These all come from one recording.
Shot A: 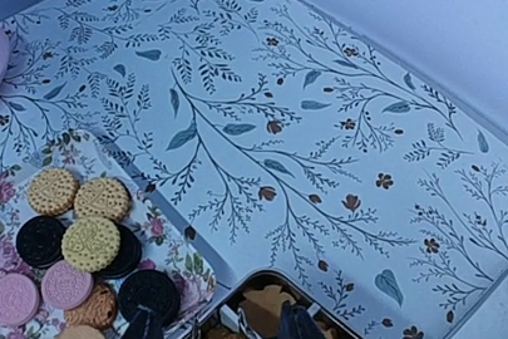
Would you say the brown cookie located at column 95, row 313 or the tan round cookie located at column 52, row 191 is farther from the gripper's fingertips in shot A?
the tan round cookie

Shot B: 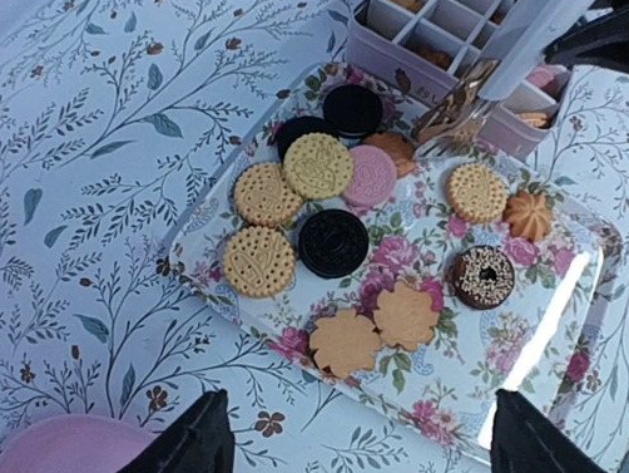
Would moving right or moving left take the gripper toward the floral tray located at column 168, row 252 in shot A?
left

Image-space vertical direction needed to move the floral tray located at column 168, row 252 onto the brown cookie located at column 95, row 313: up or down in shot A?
down

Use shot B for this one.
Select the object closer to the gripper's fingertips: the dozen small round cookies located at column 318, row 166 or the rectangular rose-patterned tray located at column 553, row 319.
the dozen small round cookies

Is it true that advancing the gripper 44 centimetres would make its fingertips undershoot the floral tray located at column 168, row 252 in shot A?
nope

